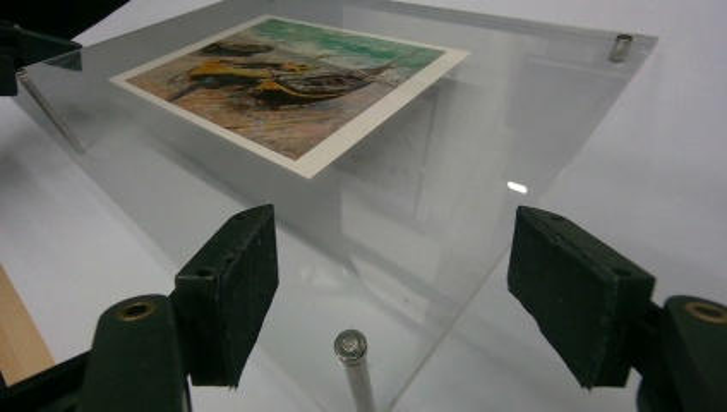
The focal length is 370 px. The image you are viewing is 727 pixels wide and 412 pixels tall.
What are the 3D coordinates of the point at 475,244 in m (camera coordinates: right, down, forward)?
(0.050, 0.017, 0.164)

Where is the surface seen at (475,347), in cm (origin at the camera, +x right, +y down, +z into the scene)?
(4.2, 5.3, 14.0)

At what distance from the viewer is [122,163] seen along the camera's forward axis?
272 millimetres

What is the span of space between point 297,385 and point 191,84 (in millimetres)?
168

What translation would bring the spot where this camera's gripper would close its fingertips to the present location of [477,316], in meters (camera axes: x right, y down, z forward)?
(0.036, 0.037, 0.034)

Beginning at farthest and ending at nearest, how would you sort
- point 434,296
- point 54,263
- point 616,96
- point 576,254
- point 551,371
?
point 54,263, point 616,96, point 434,296, point 551,371, point 576,254

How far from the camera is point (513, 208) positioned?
16.9 centimetres

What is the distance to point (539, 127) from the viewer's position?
0.191 meters

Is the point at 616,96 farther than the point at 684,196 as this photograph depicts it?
Yes

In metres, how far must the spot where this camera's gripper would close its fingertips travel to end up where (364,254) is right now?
0.066

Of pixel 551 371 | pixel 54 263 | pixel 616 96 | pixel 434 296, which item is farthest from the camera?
pixel 54 263

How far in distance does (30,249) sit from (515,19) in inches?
13.91

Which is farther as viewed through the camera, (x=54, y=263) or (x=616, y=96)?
(x=54, y=263)

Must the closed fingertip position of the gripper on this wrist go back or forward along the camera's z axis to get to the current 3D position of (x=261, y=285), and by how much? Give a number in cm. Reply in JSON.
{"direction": "back", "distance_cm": 2.8}

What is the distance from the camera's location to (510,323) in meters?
0.142

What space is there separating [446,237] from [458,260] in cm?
1.2

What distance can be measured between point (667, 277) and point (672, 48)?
5.36 inches

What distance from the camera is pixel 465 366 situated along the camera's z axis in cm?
13.7

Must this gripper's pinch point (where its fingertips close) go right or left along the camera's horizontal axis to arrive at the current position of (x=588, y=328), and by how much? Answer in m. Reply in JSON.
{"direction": "right", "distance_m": 0.035}

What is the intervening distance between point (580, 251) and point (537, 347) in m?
0.074

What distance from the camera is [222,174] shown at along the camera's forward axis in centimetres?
23.6

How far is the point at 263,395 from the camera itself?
15.0 cm

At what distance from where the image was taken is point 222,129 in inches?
6.69

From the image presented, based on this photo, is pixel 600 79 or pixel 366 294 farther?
pixel 600 79

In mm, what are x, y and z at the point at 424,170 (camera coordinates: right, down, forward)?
(32, -18, 195)

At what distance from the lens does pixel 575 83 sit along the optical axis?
0.202 metres

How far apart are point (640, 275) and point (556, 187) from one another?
0.368ft
